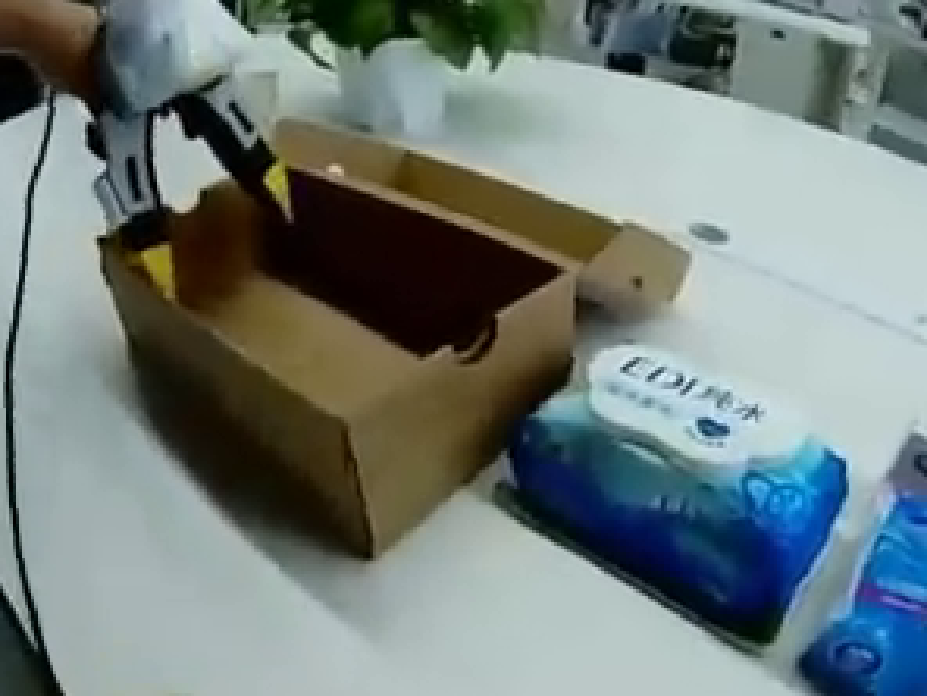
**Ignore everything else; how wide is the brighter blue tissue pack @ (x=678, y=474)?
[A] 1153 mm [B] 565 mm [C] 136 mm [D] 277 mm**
[C] 136 mm

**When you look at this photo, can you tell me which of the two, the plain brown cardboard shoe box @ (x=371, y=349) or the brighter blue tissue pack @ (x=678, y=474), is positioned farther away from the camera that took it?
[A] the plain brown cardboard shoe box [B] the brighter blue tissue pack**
[A] the plain brown cardboard shoe box

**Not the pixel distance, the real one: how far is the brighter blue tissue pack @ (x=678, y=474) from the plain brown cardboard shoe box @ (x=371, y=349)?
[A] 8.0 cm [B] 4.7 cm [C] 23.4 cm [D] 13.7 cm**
[C] 23.4 cm

